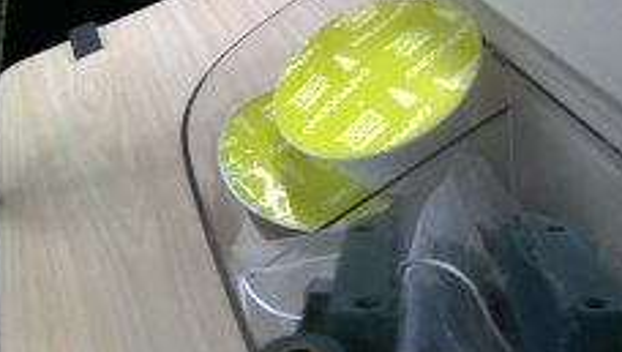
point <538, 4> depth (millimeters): 111
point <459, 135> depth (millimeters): 133
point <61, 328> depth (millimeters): 276
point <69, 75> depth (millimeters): 441
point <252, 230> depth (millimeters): 156
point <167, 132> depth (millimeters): 359
